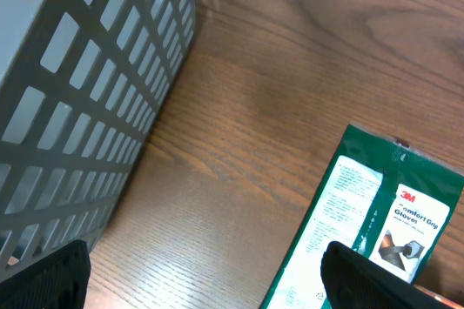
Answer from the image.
In the camera's view, would moving the gripper a little to the left bring it sideways nearer to the packet at pixel x=384, y=204?
[A] no [B] yes
A
If a tool sits on the left side of the packet at pixel x=384, y=204 in the camera's view and pushes it sideways, will the packet at pixel x=384, y=204 move away from the gripper?
[A] yes [B] no
A
